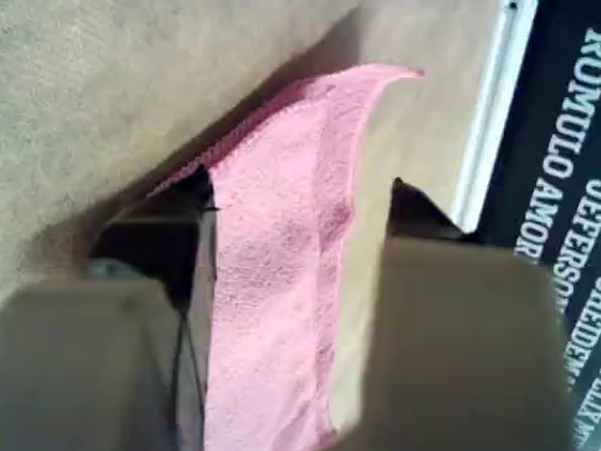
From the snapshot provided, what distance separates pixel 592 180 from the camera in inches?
23.41

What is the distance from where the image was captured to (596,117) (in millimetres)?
555

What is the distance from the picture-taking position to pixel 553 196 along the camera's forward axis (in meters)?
0.626

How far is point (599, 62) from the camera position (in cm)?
52.3

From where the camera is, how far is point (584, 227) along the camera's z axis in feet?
2.069

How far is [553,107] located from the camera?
566mm
